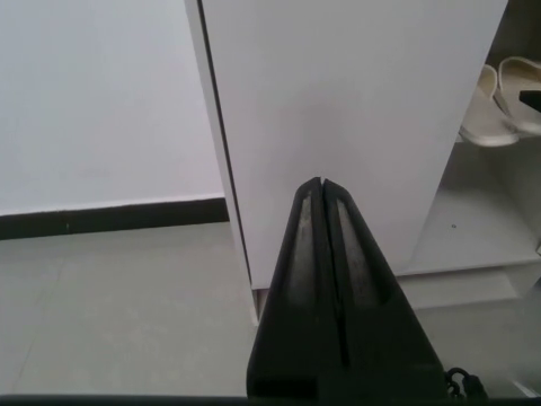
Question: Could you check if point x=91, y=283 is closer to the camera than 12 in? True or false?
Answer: false

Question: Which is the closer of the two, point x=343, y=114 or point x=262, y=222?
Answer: point x=343, y=114

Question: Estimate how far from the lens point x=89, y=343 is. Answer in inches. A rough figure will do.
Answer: 21

